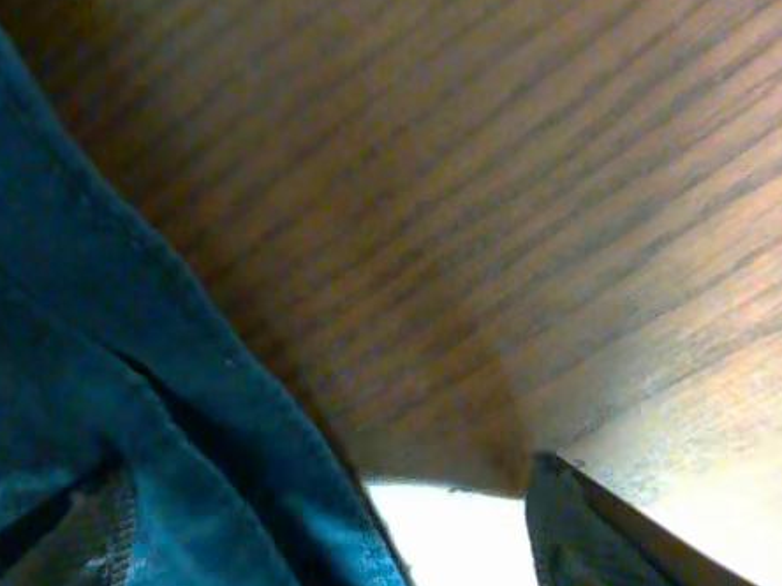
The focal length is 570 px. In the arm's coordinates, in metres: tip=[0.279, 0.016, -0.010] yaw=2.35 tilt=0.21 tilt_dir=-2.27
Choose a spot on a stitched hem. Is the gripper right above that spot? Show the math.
Stitched hem: pixel (173, 419)
Where the gripper would land: (324, 504)
Offset right in the picture ≈ -0.023 m
Offset up in the picture ≈ 0.016 m
Picture right, in the arm's axes = (cos(yaw), sin(yaw)) = (cos(2.35), sin(2.35)) = (-0.703, 0.711)
Picture up, in the arm's axes = (-sin(yaw), cos(yaw)) = (-0.711, -0.703)
Move = offset right × picture right + offset up × picture up = -0.023 × (-0.703, 0.711) + 0.016 × (-0.711, -0.703) = (0.005, -0.028) m
Target = tip + move = (0.279, 0.016) + (0.005, -0.028) = (0.284, -0.012) m
Length of the move = √(0.005² + (-0.028)²) = 0.028 m
Lined up (within 0.02 m)? 0.028 ≥ 0.02, so no
